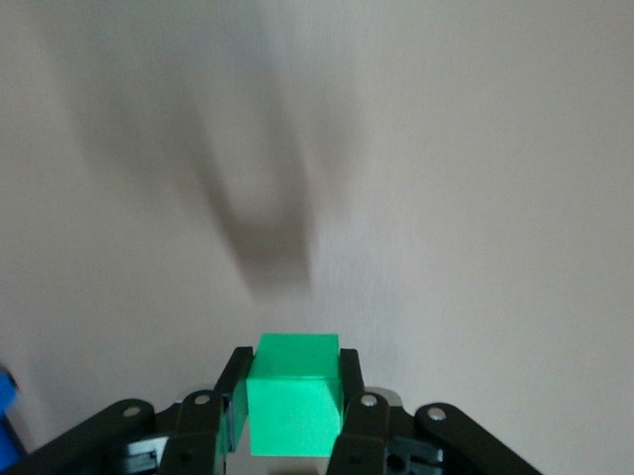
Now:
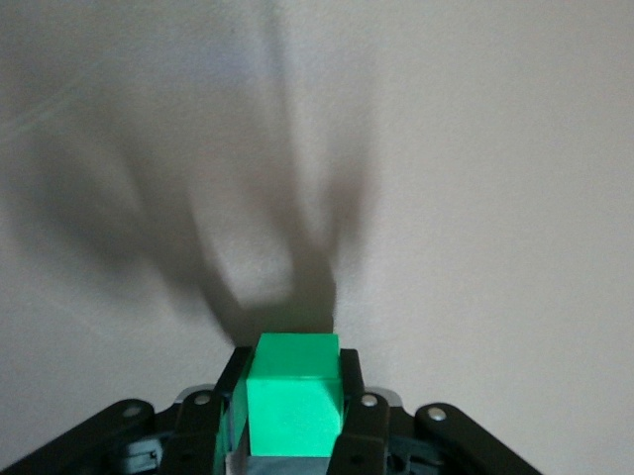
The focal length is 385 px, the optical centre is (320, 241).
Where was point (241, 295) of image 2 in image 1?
hidden
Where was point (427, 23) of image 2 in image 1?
[368, 280]
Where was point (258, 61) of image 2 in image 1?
[273, 309]
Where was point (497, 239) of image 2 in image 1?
[438, 385]
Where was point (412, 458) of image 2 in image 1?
on the gripper
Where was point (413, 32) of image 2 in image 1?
[361, 285]
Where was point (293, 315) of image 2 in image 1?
hidden
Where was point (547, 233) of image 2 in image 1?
[474, 379]
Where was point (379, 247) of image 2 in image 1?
hidden
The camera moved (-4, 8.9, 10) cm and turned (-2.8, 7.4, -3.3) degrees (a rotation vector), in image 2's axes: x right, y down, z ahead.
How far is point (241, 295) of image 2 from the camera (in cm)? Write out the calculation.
In image 1: hidden, so can't triangulate
Estimated depth ≈ 16.9 cm
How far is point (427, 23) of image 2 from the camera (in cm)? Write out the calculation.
In image 1: (368, 280)
Lens distortion: small
With the camera's turn undone = (368, 280) rotated by (2.8, -7.4, 3.3) degrees = (316, 262)
Shift in y = 262 − 23 = 239 px
Pixels from centre = 262 − 241 = 21 px
Depth = (focal length × move down − pixels from centre × move ahead) / shift = (385 × 8.9 − 21 × 10) / 239 = (3426.5 − 210) / 239 = 3216.5 / 239 = 13.5 cm
